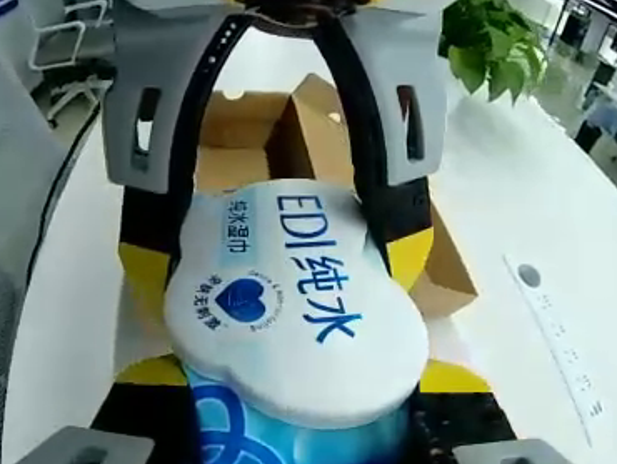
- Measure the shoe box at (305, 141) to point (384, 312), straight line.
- About 11.6 inches.
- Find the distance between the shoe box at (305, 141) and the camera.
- About 14.4 inches.
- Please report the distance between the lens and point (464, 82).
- About 22.6 inches.
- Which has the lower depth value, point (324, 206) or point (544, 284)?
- Point (324, 206).
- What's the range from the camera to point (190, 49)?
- About 3.4 inches.
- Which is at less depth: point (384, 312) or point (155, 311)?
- Point (384, 312).
